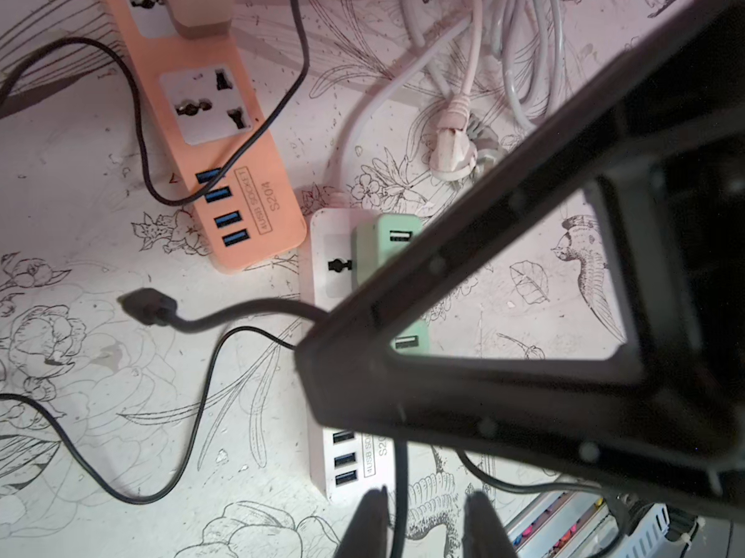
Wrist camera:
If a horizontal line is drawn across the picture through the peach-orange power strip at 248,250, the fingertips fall below it.
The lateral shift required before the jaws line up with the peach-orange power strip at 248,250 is 9 centimetres left.
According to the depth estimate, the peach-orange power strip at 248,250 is 22 centimetres from the camera.
